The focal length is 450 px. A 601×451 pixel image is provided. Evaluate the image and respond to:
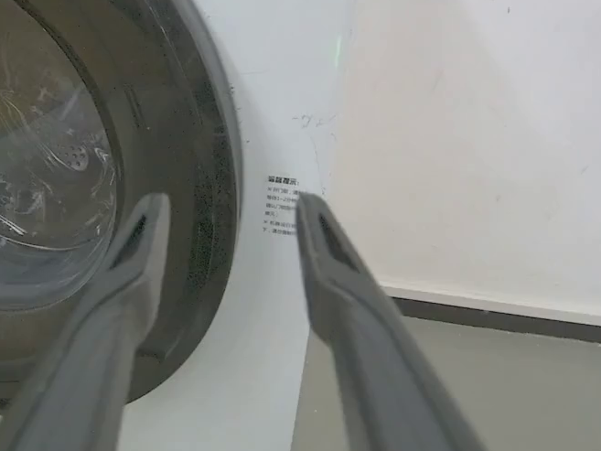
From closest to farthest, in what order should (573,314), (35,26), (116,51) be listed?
(116,51) → (35,26) → (573,314)

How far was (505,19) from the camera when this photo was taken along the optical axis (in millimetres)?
723

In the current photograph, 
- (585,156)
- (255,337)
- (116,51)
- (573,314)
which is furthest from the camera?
(573,314)

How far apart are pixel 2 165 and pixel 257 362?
294 millimetres

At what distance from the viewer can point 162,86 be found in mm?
256

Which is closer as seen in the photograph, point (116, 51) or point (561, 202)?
point (116, 51)

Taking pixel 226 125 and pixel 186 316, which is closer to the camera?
pixel 226 125

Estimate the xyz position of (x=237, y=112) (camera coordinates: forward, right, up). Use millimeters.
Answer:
(295, -42, 76)

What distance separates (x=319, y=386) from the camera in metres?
0.801

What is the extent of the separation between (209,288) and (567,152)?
2.436ft

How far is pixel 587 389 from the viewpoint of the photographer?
2.907 ft

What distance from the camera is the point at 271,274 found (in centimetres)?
35.4

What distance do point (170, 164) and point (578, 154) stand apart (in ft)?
2.550

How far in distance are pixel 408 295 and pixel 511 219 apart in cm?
24.0

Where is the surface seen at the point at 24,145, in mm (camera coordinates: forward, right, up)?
(361, -246, 69)

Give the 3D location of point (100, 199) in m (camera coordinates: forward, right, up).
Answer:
(0.376, -0.178, 0.021)

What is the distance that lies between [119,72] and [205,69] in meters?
0.058

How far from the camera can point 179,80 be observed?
251mm

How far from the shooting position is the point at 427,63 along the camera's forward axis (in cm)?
75.6

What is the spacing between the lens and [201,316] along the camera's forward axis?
1.053 ft

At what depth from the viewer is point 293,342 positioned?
0.385 m

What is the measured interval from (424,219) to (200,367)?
1.950 feet

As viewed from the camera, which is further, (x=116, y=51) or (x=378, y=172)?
(x=378, y=172)
